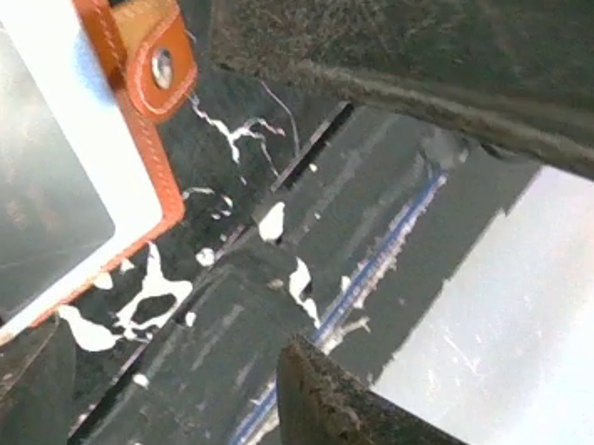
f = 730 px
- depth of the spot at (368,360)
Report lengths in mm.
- 330 mm
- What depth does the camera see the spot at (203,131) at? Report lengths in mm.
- 225 mm
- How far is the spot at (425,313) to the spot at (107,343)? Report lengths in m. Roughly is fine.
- 0.18 m
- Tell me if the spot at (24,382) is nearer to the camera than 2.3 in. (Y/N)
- N
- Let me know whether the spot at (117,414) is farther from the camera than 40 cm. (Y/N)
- N
